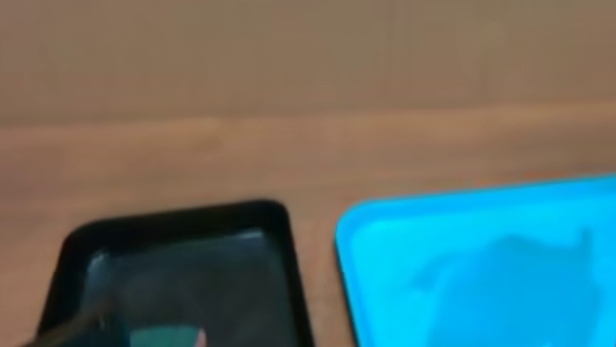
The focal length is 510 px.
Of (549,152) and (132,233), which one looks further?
(549,152)

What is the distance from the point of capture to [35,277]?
0.478 metres

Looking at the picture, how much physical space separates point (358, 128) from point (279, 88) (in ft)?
0.393

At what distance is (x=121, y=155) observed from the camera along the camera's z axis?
62.8cm

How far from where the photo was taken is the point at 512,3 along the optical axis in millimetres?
632

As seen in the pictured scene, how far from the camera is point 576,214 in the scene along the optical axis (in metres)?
0.508

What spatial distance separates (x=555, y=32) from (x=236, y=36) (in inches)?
16.88

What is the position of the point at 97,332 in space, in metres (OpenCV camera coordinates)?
(-0.035, 0.027, 0.092)

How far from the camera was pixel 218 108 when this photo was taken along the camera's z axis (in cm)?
69.6

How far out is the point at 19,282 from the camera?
18.71 inches

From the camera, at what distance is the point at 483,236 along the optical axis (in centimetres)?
48.9

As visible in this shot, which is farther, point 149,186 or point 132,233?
point 149,186

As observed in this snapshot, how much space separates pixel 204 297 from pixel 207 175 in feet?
0.587

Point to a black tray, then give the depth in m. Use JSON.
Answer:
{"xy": [179, 247], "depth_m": 0.491}

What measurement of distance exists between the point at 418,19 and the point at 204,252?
0.391 metres

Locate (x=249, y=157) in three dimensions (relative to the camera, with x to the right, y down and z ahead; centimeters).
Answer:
(-6.7, -2.0, 61.8)

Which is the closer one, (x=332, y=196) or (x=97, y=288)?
(x=97, y=288)

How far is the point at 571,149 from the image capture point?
614 mm
